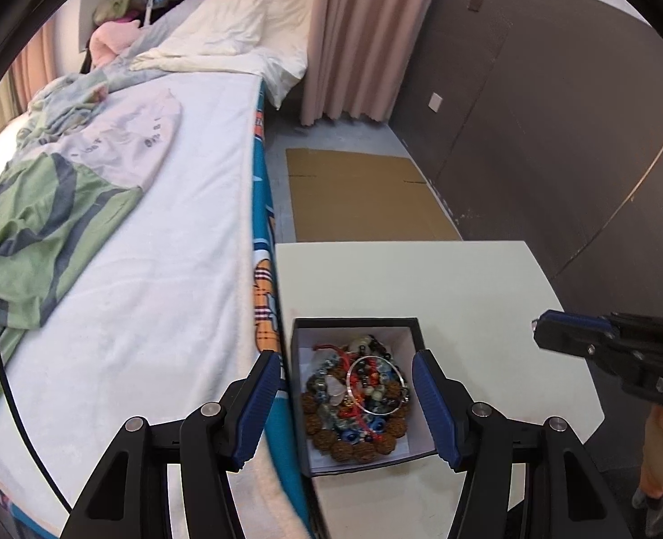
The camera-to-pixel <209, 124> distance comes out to 0.483 metres.
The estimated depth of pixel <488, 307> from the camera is 0.325 metres.
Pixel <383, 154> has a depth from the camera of 1.410 metres.
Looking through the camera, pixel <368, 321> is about 0.221 metres away.
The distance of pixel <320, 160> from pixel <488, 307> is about 1.115 metres.
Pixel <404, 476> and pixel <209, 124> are 0.654 metres apart.
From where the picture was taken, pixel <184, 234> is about 0.302 metres away.
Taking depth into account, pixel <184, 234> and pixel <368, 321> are 0.239 metres apart.
